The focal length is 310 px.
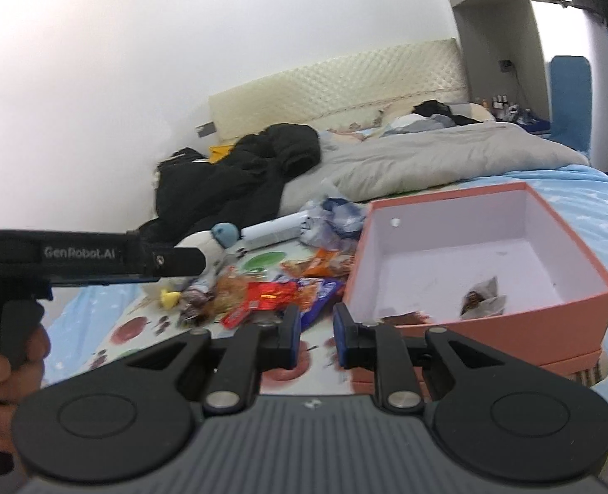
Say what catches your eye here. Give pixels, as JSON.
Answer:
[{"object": "orange box", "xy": [551, 308]}, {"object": "small clear-wrapped snack", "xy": [483, 297]}, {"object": "dark snack", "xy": [405, 317]}]

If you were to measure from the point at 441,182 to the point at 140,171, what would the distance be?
1.880 metres

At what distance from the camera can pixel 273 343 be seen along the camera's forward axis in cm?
9.3

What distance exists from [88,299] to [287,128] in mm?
870

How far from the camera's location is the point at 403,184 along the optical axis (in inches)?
32.23

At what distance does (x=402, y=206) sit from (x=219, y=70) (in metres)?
2.035

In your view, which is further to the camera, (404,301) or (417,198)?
(417,198)

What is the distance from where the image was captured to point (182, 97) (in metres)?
2.080

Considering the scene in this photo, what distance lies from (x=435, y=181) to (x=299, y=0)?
1772 mm

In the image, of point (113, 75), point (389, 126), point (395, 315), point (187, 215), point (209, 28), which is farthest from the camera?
point (209, 28)

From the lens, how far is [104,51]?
4.787 feet

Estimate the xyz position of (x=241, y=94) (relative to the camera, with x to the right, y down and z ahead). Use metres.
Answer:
(-0.447, -1.062, 1.956)

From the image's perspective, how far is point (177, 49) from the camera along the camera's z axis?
6.186ft

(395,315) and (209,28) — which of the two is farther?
(209,28)

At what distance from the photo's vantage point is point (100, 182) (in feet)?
4.922

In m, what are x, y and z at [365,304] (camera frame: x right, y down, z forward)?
(0.080, 0.076, 0.397)

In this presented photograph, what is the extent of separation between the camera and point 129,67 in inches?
69.58

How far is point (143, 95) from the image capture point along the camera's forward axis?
6.321 feet
